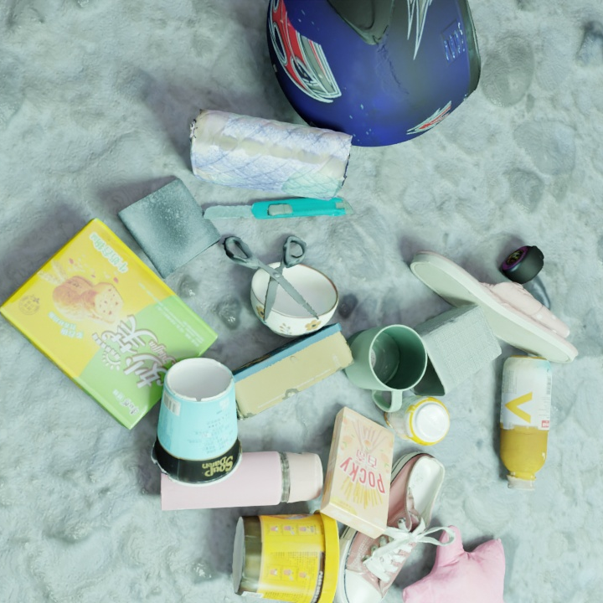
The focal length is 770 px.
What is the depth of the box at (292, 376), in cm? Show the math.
Edges: (235, 397), (347, 341)
Physical size across the line of sight ≈ 15.9 cm
Apparent size = √((347 - 235)² + (397 - 341)²) = 125 px
Distance = focal length · physical size / apparent size = 770 · 15.9 / 125 = 97.9 cm
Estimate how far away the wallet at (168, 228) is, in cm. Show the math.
Edges: (147, 195), (192, 259)
Physical size across the line of sight ≈ 9.8 cm
Apparent size = √((192 - 147)² + (259 - 195)²) = 78 px
Distance = focal length · physical size / apparent size = 770 · 9.8 / 78 = 96.7 cm
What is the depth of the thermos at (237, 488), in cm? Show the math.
Edges: (160, 484), (324, 475)
Physical size across the line of sight ≈ 20.4 cm
Apparent size = √((324 - 160)² + (484 - 475)²) = 164 px
Distance = focal length · physical size / apparent size = 770 · 20.4 / 164 = 95.8 cm
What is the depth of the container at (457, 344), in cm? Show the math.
Edges: (449, 310), (449, 392)
Physical size across the line of sight ≈ 11.3 cm
Apparent size = 392 - 310 = 82 px
Distance = focal length · physical size / apparent size = 770 · 11.3 / 82 = 106.1 cm
